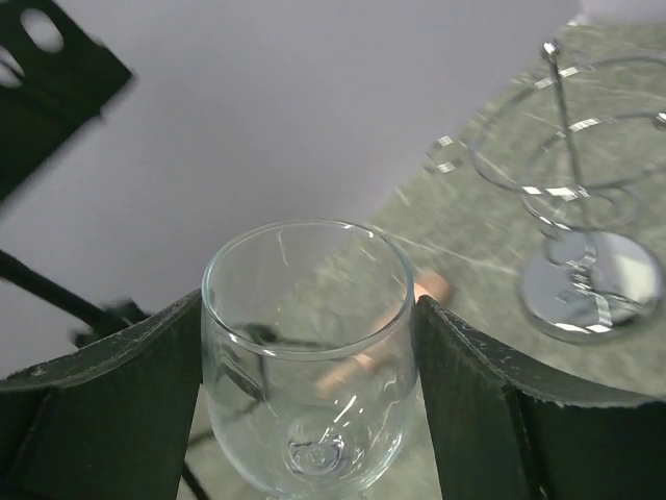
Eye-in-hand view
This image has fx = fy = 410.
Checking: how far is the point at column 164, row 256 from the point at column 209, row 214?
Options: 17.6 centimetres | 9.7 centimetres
9.7 centimetres

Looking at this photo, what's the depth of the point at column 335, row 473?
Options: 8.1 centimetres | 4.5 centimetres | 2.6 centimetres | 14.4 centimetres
14.4 centimetres

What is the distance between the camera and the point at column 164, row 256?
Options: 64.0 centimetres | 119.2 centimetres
64.0 centimetres

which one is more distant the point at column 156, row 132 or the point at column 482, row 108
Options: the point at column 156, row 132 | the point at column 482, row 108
the point at column 482, row 108

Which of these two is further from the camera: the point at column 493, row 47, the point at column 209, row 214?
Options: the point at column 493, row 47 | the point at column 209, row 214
the point at column 493, row 47

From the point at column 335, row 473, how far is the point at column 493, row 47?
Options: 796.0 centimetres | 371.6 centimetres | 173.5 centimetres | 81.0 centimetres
81.0 centimetres

